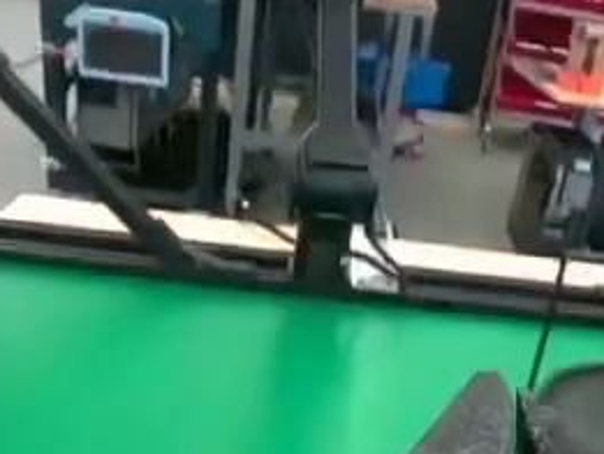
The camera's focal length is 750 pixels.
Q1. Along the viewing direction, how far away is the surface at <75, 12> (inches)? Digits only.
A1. 97.3

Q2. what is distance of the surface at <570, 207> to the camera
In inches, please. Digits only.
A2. 107.2

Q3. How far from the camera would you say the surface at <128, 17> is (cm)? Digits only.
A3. 246.4

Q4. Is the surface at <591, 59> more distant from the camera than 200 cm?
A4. yes

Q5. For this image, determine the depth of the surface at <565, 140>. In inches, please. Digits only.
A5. 111.4

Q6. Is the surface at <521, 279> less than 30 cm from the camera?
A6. no

